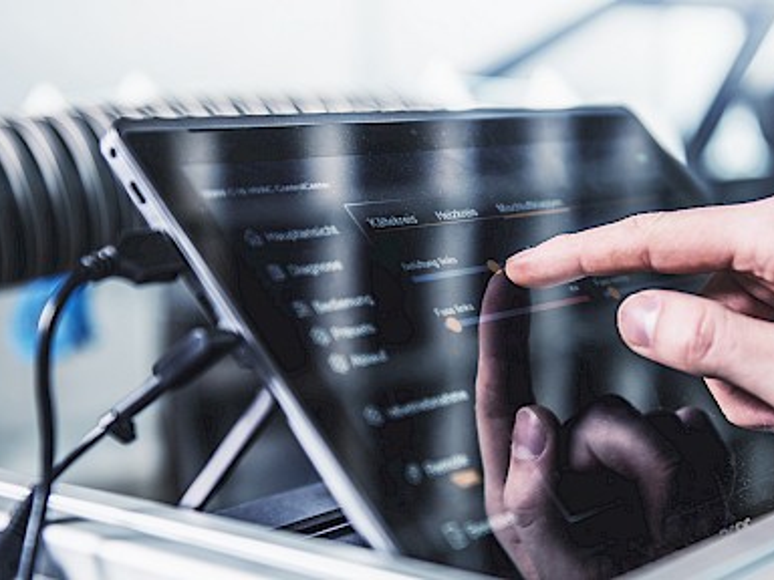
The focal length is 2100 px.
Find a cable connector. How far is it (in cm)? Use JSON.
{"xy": [136, 258], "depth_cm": 72.8}
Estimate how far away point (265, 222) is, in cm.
74.8
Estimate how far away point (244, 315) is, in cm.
70.4
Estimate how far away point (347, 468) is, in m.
0.671
